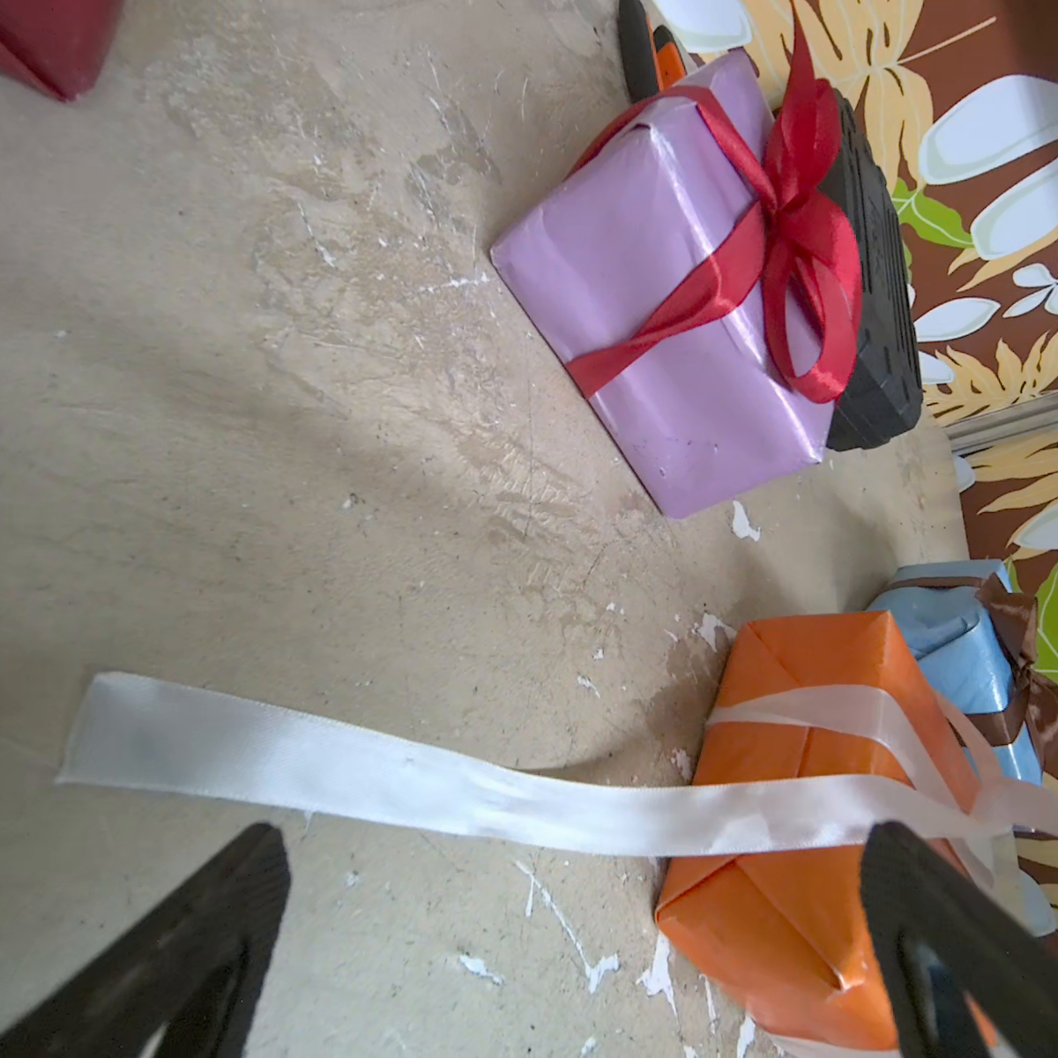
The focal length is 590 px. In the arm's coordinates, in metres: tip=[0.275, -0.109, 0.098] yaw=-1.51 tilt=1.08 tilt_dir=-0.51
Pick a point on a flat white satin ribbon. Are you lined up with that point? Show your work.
Flat white satin ribbon: pixel (383, 779)
Going straight down, the gripper lands at: (340, 825)
Gap right in the image ≈ 0.010 m
Gap up in the image ≈ 0.010 m
Image right, in the arm's axes = (cos(yaw), sin(yaw)) = (cos(-1.51), sin(-1.51)) = (0.061, -0.998)
Image up, in the arm's axes = (-sin(yaw), cos(yaw)) = (0.998, 0.061)
Move = gap right × image right + gap up × image up = 0.010 × (0.061, -0.998) + 0.010 × (0.998, 0.061) = (0.011, -0.009) m
New position = tip + move = (0.275, -0.109) + (0.011, -0.009) = (0.286, -0.118) m
Length of the move = √(0.011² + (-0.009)²) = 0.014 m
Lined up (within 0.02 m)? 0.014 < 0.02, so yes
